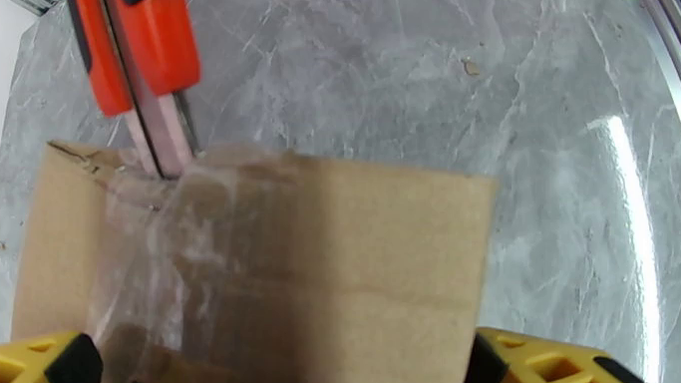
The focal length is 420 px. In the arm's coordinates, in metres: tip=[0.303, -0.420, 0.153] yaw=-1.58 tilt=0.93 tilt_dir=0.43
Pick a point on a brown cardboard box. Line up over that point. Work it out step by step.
Brown cardboard box: at (288, 277)
Where the gripper would land: (289, 357)
Offset right in the image ~ 0.009 m
Offset up in the image ~ 0.019 m
Image right, in the arm's axes = (cos(yaw), sin(yaw)) = (cos(-1.58), sin(-1.58)) = (-0.009, -1.000)
Image up, in the arm's axes = (-sin(yaw), cos(yaw)) = (1.000, -0.009)
Move = offset right * image right + offset up * image up = 0.009 * (-0.009, -1.000) + 0.019 * (1.000, -0.009) = (0.019, -0.009) m
Goal = tip + move = (0.303, -0.420) + (0.019, -0.009) = (0.322, -0.429) m
Distance to move = sqrt(0.019**2 + (-0.009)**2) = 0.021 m
Lined up before moving (within 0.02 m)? 0.021 >= 0.02, so no
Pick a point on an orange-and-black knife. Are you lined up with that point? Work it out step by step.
Orange-and-black knife: at (139, 10)
Where the gripper would land: (289, 357)
Offset right in the image ~ -0.008 m
Offset up in the image ~ 0.066 m
Image right, in the arm's axes = (cos(yaw), sin(yaw)) = (cos(-1.58), sin(-1.58)) = (-0.009, -1.000)
Image up, in the arm's axes = (-sin(yaw), cos(yaw)) = (1.000, -0.009)
Move = offset right * image right + offset up * image up = -0.008 * (-0.009, -1.000) + 0.066 * (1.000, -0.009) = (0.066, 0.007) m
Goal = tip + move = (0.303, -0.420) + (0.066, 0.007) = (0.369, -0.413) m
Distance to move = sqrt(0.066**2 + 0.007**2) = 0.066 m
Lined up (within 0.02 m)? 0.066 >= 0.02, so no
